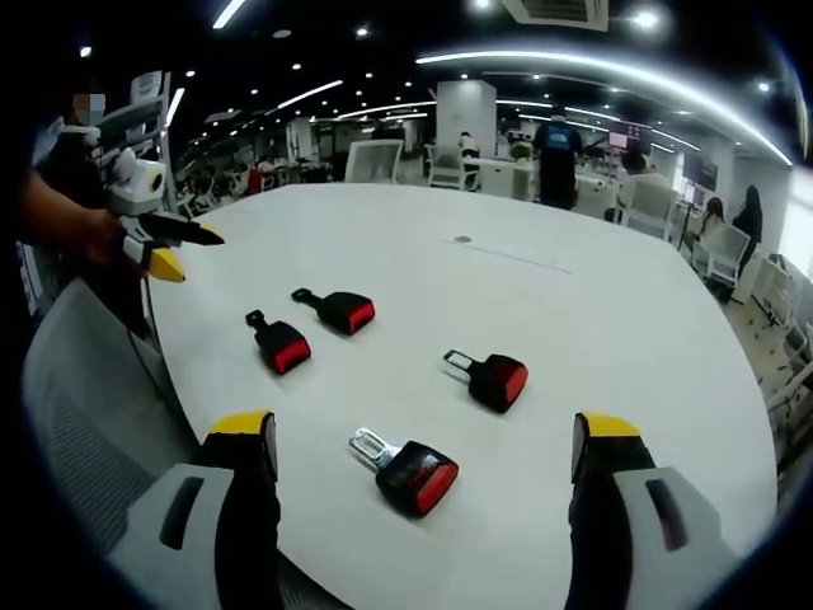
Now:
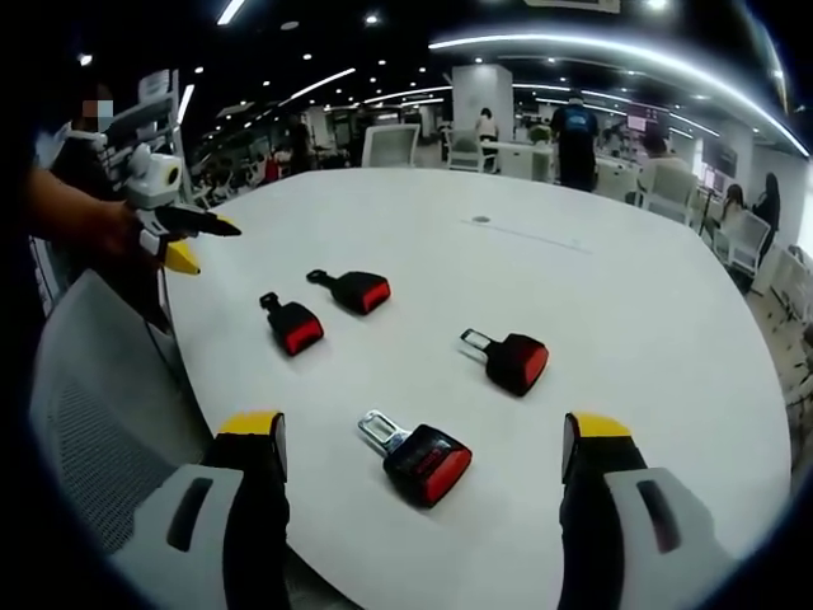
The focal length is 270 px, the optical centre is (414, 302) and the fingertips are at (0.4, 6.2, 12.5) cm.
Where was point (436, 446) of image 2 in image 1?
[425, 461]
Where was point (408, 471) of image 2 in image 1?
[400, 484]
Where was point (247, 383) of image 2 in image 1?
[234, 399]
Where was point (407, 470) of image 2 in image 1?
[398, 484]
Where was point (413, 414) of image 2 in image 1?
[401, 432]
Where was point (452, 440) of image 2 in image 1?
[440, 455]
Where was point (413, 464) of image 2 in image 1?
[404, 478]
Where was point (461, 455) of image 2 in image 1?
[449, 469]
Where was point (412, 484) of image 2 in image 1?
[403, 497]
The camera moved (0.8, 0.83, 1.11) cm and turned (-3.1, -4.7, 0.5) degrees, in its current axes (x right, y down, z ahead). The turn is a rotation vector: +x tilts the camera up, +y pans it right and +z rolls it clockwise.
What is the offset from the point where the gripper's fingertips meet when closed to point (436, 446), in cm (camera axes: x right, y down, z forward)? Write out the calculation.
Same point in image 1: (425, 461)
Lens distortion: too large to triangulate
Depth by eye ≈ 16.9 cm
Right of the camera ≈ 1.5 cm
Down from the camera ≈ 10.1 cm
Offset = (right, down, depth) - fingertips = (1.5, 10.1, 16.9) - (0.4, 6.2, 12.5) = (1.1, 3.9, 4.4) cm
Between the fingers? no
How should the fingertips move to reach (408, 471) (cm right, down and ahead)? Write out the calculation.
Same point in image 1: (400, 484)
Lens distortion: too large to triangulate
Depth by eye ≈ 15.6 cm
Right of the camera ≈ -0.4 cm
Down from the camera ≈ 11.4 cm
Offset = (right, down, depth) - fingertips = (-0.4, 11.4, 15.6) - (0.4, 6.2, 12.5) = (-0.8, 5.2, 3.1) cm
Between the fingers? no
